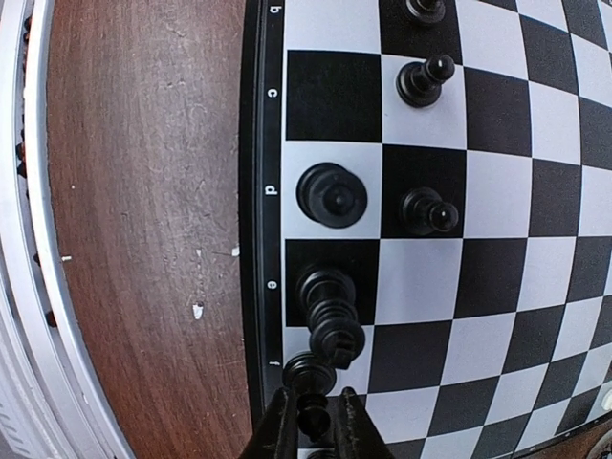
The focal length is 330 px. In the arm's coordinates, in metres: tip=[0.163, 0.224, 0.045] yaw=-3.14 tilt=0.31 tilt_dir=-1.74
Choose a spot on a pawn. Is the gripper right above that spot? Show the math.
Pawn: pixel (419, 81)
Spot straight below the gripper: (316, 401)
Error right in the image ≈ 0.034 m
Error up in the image ≈ 0.098 m
Image right, in the arm's axes = (cos(yaw), sin(yaw)) = (cos(-3.14), sin(-3.14)) = (-1.000, -0.002)
Image up, in the arm's axes = (-sin(yaw), cos(yaw)) = (0.002, -1.000)
Move = error right * image right + error up * image up = 0.034 * (-1.000, -0.002) + 0.098 * (0.002, -1.000) = (-0.034, -0.098) m
New position = tip + move = (0.163, 0.224) + (-0.034, -0.098) = (0.129, 0.126) m
Distance to move = sqrt((-0.034)^2 + (-0.098)^2) = 0.104 m
Lined up (within 0.02 m)? 0.104 >= 0.02, so no
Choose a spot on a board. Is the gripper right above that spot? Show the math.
Board: pixel (485, 316)
Spot straight below the gripper: (316, 401)
Error right in the image ≈ 0.069 m
Error up in the image ≈ 0.015 m
Image right, in the arm's axes = (cos(yaw), sin(yaw)) = (cos(-3.14), sin(-3.14)) = (-1.000, -0.002)
Image up, in the arm's axes = (-sin(yaw), cos(yaw)) = (0.002, -1.000)
Move = error right * image right + error up * image up = 0.069 * (-1.000, -0.002) + 0.015 * (0.002, -1.000) = (-0.069, -0.015) m
New position = tip + move = (0.163, 0.224) + (-0.069, -0.015) = (0.094, 0.209) m
Distance to move = sqrt((-0.069)^2 + (-0.015)^2) = 0.071 m
Lined up (within 0.02 m)? 0.071 >= 0.02, so no
